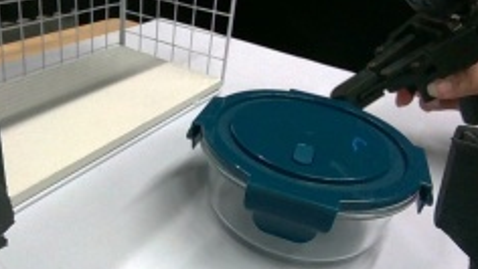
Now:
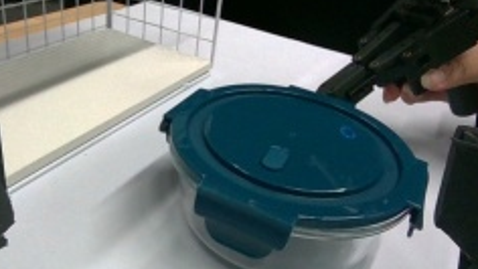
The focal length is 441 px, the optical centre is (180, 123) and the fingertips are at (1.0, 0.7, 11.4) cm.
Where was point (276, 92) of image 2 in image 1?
[293, 97]
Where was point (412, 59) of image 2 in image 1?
[420, 69]
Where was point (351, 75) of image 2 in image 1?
[363, 80]
